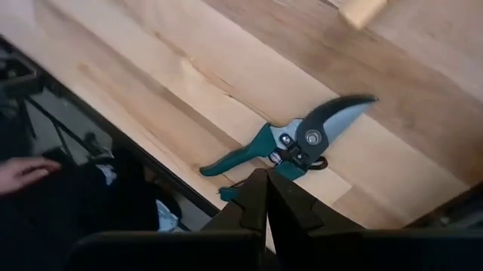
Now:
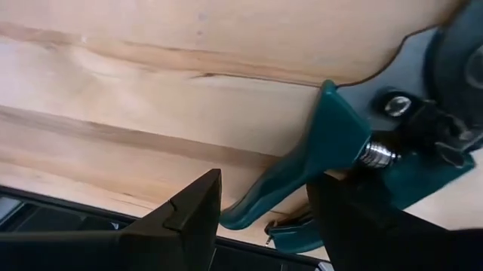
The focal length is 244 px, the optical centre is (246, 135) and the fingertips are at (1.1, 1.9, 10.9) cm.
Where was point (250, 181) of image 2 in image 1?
[223, 153]
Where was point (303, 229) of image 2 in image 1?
[236, 190]
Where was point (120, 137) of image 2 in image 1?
[172, 100]
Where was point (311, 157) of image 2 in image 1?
[251, 148]
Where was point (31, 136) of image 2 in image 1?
[129, 80]
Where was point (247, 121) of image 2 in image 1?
[236, 121]
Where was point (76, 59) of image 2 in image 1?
[181, 63]
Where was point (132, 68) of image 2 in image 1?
[201, 77]
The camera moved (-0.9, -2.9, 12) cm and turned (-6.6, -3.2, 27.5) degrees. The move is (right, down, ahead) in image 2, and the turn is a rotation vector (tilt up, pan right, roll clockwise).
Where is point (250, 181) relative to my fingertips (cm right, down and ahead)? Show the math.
In image 1: (223, 153)
Lens distortion: small
Without the rotation = (223, 153) rotated by (6.6, 3.2, -27.5) degrees = (240, 131)
Parallax in y = 131 − 181 = -50 px
Pixels from centre = 131 − 135 = -4 px
Depth = (focal length × move down − pixels from centre × move ahead) ÷ parallax = (244 × (-2.9) − (-4) × 12) ÷ (-50) = (-707.6 − (-48)) ÷ (-50) = -659.6 ÷ (-50) = 13.2 cm
Right of the camera = (x − centre x) × depth ÷ focal length = (250 − 246) × 13.2 ÷ 244 = 0.2 cm
Down from the camera = (y − centre y) × depth ÷ focal length = (181 − 135) × 13.2 ÷ 244 = 2.5 cm
Offset = (right, down, depth) − fingertips = (0.2, 2.5, 13.2) − (1.1, 1.9, 10.9) = (-0.9, 0.6, 2.3) cm
Between the fingers? no
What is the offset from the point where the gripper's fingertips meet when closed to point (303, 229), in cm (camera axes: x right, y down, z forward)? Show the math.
In image 1: (236, 190)
Lens distortion: small
Without the rotation = (236, 190) rotated by (6.6, 3.2, -27.5) degrees = (269, 157)
Parallax in y = 157 − 229 = -72 px
Pixels from centre = 157 − 135 = 22 px
Depth = (focal length × move down − pixels from centre × move ahead) ÷ parallax = (244 × (-2.9) − 22 × 12) ÷ (-72) = (-707.6 − 264) ÷ (-72) = -971.6 ÷ (-72) = 13.5 cm
Right of the camera = (x − centre x) × depth ÷ focal length = (303 − 246) × 13.5 ÷ 244 = 3.2 cm
Down from the camera = (y − centre y) × depth ÷ focal length = (229 − 135) × 13.5 ÷ 244 = 5.2 cm
Offset = (right, down, depth) − fingertips = (3.2, 5.2, 13.5) − (1.1, 1.9, 10.9) = (2.1, 3.3, 2.6) cm
Between the fingers? no
